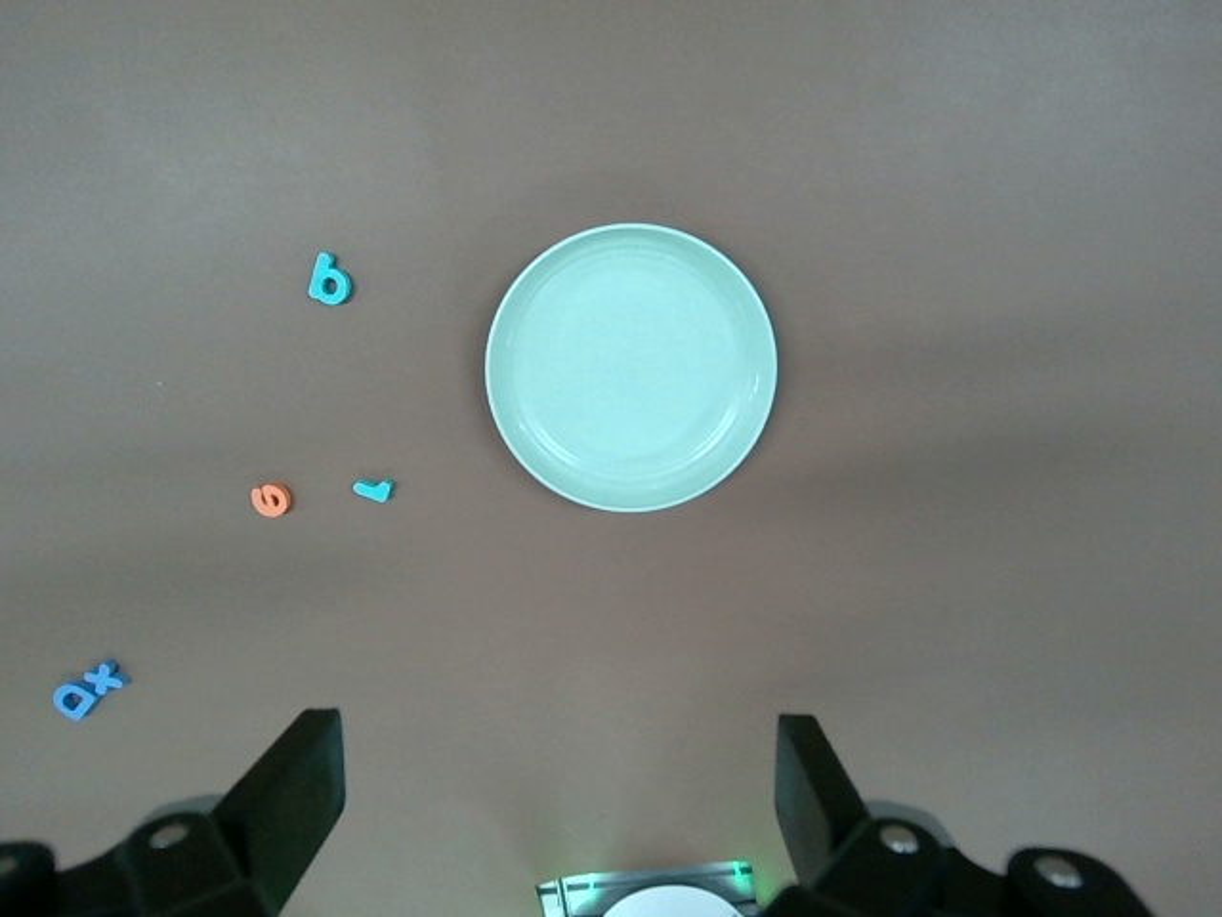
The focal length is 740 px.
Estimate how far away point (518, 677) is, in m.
0.603
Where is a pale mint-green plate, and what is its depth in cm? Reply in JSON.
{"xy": [631, 367], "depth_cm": 52.5}
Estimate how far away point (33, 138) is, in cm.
47.8
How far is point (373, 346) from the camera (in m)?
0.521
